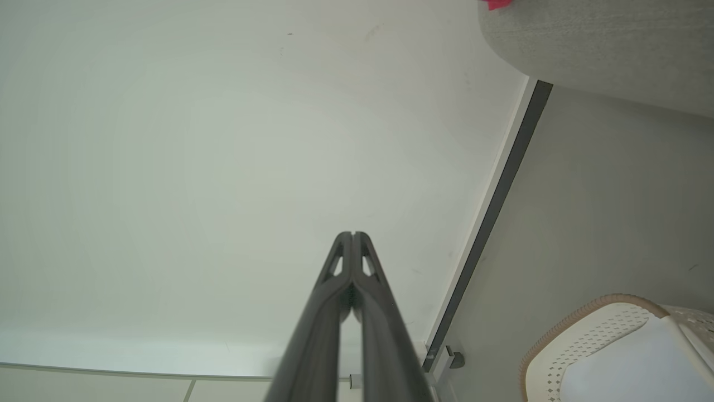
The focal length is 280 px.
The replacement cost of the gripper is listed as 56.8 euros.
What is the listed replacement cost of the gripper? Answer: 56.8 euros
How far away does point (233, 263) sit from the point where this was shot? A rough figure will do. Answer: 838 mm
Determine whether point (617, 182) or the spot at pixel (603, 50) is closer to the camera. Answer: the spot at pixel (603, 50)
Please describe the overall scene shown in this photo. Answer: A large, plain white surface fills most of the view, with a dark grey gripper reaching in from the bottom. Along the right side, beyond a dark strip at the edge of the surface, there is a grey area with a rounded grey shape at the top. A pale, perforated object with a tan rim is partly visible in the lower right corner.
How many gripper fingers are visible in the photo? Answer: Two fingers
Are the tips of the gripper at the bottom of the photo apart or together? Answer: The tips of the gripper are together, so it appears closed.
